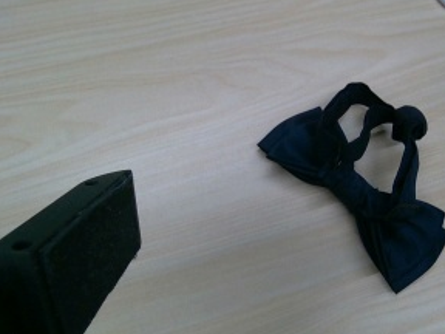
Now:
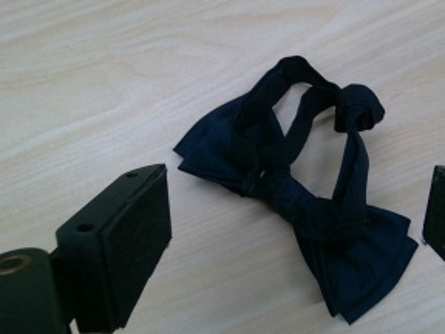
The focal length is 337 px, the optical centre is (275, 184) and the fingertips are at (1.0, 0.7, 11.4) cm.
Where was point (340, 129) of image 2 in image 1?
[396, 137]
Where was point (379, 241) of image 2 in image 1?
[422, 228]
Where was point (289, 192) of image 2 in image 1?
[355, 183]
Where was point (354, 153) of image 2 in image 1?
[411, 156]
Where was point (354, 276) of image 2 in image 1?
[402, 252]
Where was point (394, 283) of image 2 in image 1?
[431, 264]
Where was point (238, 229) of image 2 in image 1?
[306, 212]
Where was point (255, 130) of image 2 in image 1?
[325, 135]
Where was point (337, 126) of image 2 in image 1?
[394, 135]
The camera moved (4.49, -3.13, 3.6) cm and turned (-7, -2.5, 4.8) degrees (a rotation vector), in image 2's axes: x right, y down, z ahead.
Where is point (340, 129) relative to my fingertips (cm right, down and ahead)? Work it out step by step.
Match in image 1: (396, 137)
Lens distortion: small
With the camera's turn undone = (396, 137) rotated by (7, 2.5, -4.8) degrees = (410, 82)
Parallax in x = 410 - 340 = 70 px
Pixels from centre = 410 - 275 = 135 px
Depth = (focal length * move right - pixels from centre * move ahead) / parallax = (337 * 4.49 - 135 * 3.6) / 70 = (1513.13 - 486) / 70 = 1027.13 / 70 = 14.7 cm
Right of the camera = (x - centre x) * depth / focal length = (340 - 275) * 14.7 / 337 = 2.8 cm
Down from the camera = (y - centre y) * depth / focal length = (129 - 184) * 14.7 / 337 = -2.4 cm
Offset = (right, down, depth) - fingertips = (2.8, -2.4, 14.7) - (1.0, 0.7, 11.4) = (1.8, -3.1, 3.3) cm
Between the fingers? no
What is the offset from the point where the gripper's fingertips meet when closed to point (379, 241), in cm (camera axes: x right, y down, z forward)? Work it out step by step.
Match in image 1: (422, 228)
Lens distortion: small
With the camera's turn undone = (422, 228) rotated by (7, 2.5, -4.8) degrees = (440, 174)
Parallax in y = 174 - 241 = -67 px
Pixels from centre = 174 - 184 = -10 px
Depth = (focal length * move down - pixels from centre * move ahead) / parallax = (337 * (-3.13) - (-10) * 3.6) / (-67) = (-1054.81 - (-36)) / (-67) = -1018.81 / (-67) = 15.2 cm
Right of the camera = (x - centre x) * depth / focal length = (379 - 275) * 15.2 / 337 = 4.7 cm
Down from the camera = (y - centre y) * depth / focal length = (241 - 184) * 15.2 / 337 = 2.6 cm
Offset = (right, down, depth) - fingertips = (4.7, 2.6, 15.2) - (1.0, 0.7, 11.4) = (3.7, 1.9, 3.8) cm
Between the fingers? no
